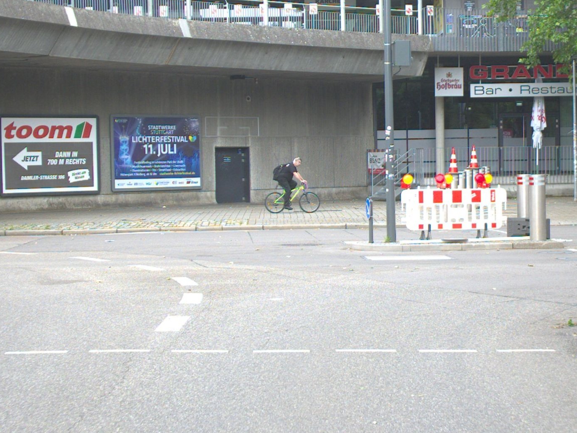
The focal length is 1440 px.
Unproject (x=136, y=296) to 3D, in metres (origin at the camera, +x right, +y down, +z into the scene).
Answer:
(-1.92, 1.00, 18.23)

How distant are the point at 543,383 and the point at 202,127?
141ft

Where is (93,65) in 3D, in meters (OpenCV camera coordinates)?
(-6.53, -5.03, 48.22)

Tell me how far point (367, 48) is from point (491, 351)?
1552 inches

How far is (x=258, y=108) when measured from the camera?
54702 mm

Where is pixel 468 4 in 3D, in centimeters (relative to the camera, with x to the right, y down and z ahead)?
(833, -974, 6614)

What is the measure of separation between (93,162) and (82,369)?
3975cm

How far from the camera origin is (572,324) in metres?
14.8

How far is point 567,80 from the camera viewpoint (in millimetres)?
58392

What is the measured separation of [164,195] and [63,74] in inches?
228

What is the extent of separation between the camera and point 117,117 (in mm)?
51392

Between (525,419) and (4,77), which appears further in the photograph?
(4,77)

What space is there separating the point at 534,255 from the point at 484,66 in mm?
32750

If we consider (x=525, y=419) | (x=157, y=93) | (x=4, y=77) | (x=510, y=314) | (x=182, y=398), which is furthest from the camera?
(x=157, y=93)

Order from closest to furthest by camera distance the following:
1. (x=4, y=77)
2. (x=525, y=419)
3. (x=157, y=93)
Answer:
(x=525, y=419) < (x=4, y=77) < (x=157, y=93)

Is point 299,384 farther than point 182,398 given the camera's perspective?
Yes

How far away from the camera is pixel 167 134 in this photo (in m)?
52.4

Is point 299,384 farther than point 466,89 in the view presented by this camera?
No

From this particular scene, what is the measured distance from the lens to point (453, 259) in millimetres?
25791

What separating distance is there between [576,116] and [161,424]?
51645mm

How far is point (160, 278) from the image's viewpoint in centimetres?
2143

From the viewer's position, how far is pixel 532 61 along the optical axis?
165 ft

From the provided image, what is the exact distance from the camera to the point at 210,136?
5339cm
